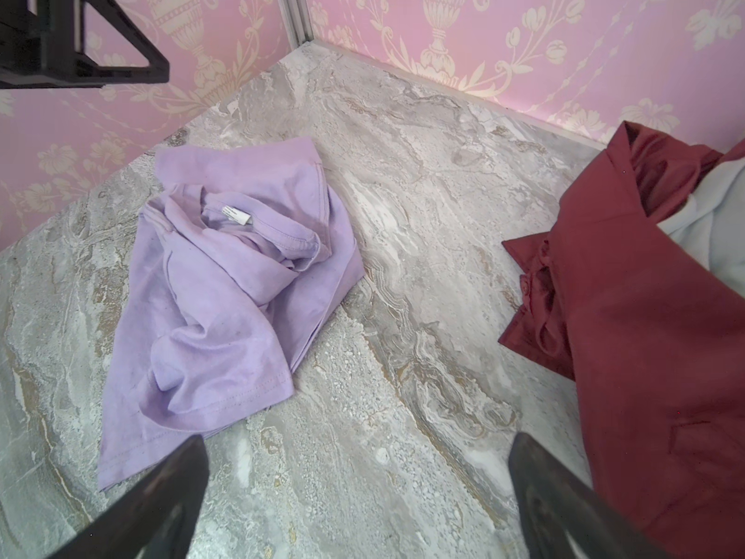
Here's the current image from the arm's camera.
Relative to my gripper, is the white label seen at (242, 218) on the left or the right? I'd say left.
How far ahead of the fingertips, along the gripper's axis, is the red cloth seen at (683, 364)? The red cloth seen at (683, 364): 6.7 cm.
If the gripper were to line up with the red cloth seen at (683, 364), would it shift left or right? Looks like right.
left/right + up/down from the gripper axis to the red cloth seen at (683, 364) Move 18.1 cm right and 3.1 cm down.
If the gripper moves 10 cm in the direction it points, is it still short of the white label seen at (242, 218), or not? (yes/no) Yes.
